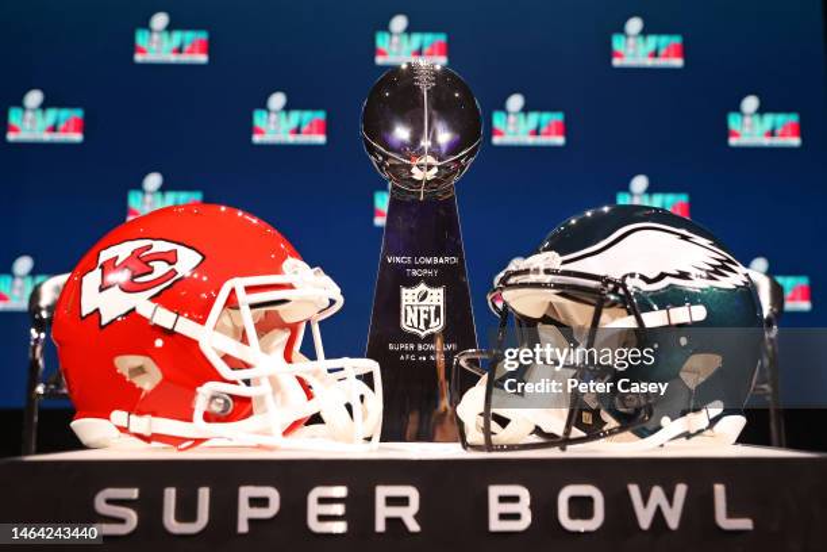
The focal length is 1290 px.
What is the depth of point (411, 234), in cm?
187.7
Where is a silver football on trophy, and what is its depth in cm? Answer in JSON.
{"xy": [422, 129], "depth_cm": 177.2}
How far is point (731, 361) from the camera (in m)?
1.47
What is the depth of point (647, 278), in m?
1.46
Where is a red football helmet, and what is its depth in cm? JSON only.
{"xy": [207, 337], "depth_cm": 135.5}
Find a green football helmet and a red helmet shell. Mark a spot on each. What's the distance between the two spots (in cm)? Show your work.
Green football helmet: at (599, 333), depth ~ 140.7 cm
Red helmet shell: at (166, 280), depth ~ 141.2 cm
Offset in the image plane ~ 47.4 cm
Depth offset = 141.2 - 140.7 = 0.5 cm
Total distance = sqrt(offset in the image plane**2 + depth offset**2) = sqrt(47.4**2 + 0.5**2) = 47.4 cm
